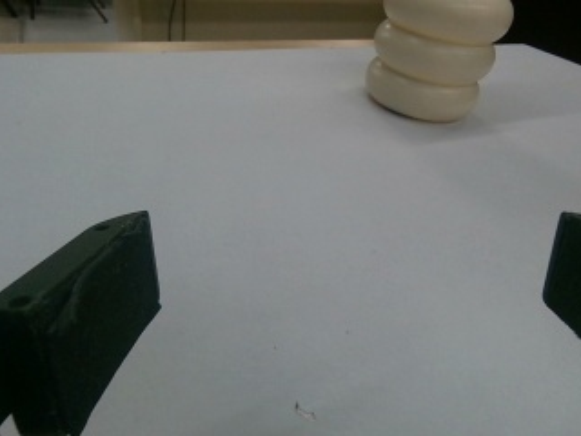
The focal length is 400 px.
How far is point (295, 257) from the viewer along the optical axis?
191mm

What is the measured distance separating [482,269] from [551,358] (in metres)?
0.051

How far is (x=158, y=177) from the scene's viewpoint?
228 millimetres

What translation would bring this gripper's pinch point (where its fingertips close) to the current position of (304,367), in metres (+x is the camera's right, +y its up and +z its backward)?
(-0.010, -0.054, -0.035)

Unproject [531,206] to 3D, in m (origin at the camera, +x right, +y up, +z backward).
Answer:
(0.158, 0.008, -0.251)

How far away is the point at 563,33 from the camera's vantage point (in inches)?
30.22

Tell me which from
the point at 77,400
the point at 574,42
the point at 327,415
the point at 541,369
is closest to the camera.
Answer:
the point at 77,400

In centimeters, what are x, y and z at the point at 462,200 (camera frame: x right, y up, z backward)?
(10.9, 1.1, -24.6)

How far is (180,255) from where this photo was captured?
0.604 feet

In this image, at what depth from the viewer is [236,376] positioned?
5.56 inches

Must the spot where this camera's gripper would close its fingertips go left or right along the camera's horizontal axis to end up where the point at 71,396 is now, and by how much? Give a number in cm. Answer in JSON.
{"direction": "left", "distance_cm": 5.0}

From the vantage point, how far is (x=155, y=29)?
56.82 inches

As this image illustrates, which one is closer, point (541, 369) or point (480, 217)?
point (541, 369)

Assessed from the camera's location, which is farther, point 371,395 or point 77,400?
point 371,395

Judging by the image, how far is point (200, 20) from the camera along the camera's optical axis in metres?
1.478

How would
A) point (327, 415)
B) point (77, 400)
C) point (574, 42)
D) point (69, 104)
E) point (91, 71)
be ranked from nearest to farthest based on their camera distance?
point (77, 400) < point (327, 415) < point (69, 104) < point (91, 71) < point (574, 42)

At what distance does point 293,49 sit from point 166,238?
0.344 m

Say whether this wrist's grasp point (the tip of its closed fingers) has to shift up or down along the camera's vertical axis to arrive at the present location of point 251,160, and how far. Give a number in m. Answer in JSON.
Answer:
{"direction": "up", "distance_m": 0.039}

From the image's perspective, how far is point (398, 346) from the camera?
0.158 meters

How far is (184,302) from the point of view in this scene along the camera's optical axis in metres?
0.164

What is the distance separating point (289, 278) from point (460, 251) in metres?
0.096

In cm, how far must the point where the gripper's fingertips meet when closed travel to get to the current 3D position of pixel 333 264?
8.1

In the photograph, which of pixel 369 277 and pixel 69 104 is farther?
pixel 69 104

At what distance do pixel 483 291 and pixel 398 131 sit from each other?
0.166 m

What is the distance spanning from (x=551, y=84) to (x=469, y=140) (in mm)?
261

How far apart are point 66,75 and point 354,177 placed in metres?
0.248

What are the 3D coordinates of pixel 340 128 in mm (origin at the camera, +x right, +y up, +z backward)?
(39, 70, -307)
